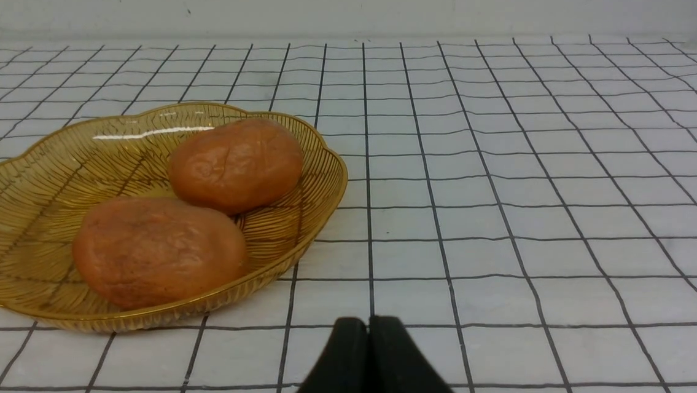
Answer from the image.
How do the amber plate at pixel [0, 227] and the spot at pixel [678, 73] compare, which is closer to the camera?
1: the spot at pixel [678, 73] 2: the amber plate at pixel [0, 227]
2: the amber plate at pixel [0, 227]
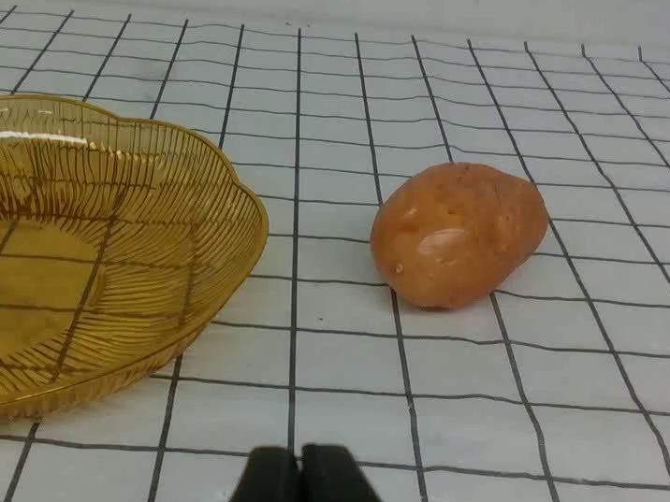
How do the spot at pixel [423, 7] and the amber plate at pixel [48, 387] compare, which is closer to the camera?
1: the amber plate at pixel [48, 387] 2: the spot at pixel [423, 7]
1: the amber plate at pixel [48, 387]
